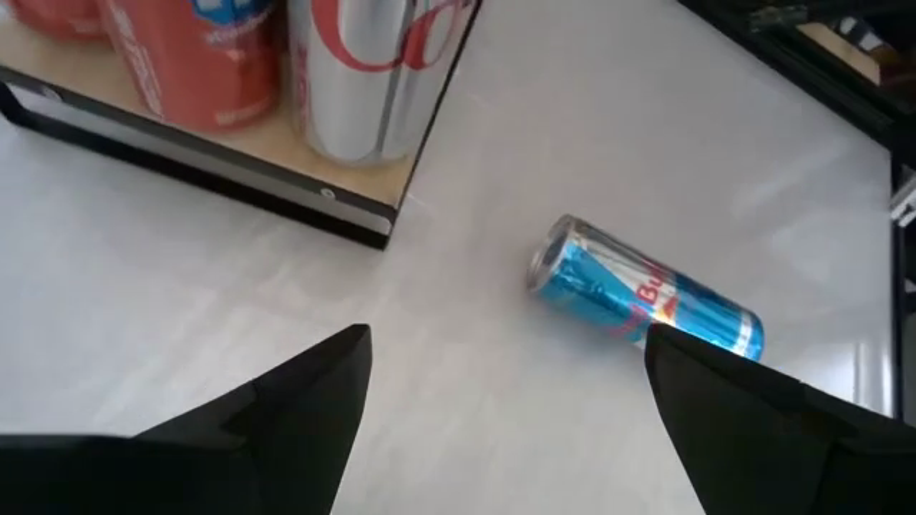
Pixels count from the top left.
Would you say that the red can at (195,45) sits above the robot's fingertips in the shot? Yes.
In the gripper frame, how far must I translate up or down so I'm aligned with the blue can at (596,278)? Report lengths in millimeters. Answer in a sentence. The gripper's vertical error to the blue can at (596,278), expressed in its own frame, is 38mm down.
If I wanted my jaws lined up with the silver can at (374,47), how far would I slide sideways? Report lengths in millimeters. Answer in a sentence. To line the gripper up with the silver can at (374,47), it needs to move 42mm to the left.
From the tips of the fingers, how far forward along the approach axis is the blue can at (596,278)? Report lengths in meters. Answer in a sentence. Moving straight along its axis, the tool tip reaches the level of the blue can at (596,278) after 0.137m.
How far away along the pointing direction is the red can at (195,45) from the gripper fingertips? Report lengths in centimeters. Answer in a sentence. Looking down the gripper's axis, the fingertips are behind the red can at (195,45) by 9.1cm.
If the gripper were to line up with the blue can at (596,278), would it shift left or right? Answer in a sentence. To grasp the blue can at (596,278), the jaws have to slide right.
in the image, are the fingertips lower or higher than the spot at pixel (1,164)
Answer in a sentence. The fingertips are lower in the image.
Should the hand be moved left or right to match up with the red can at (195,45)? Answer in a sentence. The red can at (195,45) is positioned to the gripper's left.
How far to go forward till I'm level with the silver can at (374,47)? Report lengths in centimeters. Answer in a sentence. Only counting the approach direction, the silver can at (374,47) is forward of the fingertip plane by 8.4cm.
